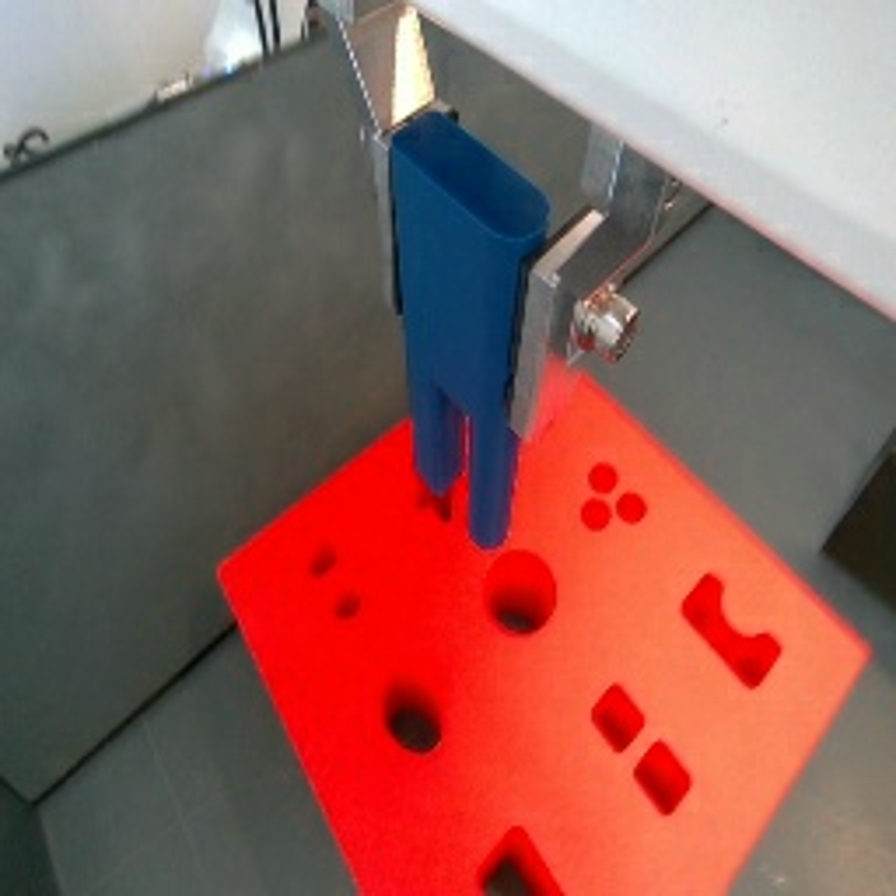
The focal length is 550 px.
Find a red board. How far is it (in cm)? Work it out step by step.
Pixel: (621, 698)
Opposite edges: (346, 855), (708, 494)
Span in the image = sqrt((708 - 346)**2 + (855 - 494)**2) = 511 px
Physical span ~ 22.8 cm
Depth = focal length * physical span / span in the image = 550 * 22.8 / 511 = 24.5 cm
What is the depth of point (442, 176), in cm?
11.7
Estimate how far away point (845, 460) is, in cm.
37.3
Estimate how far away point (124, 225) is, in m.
0.29
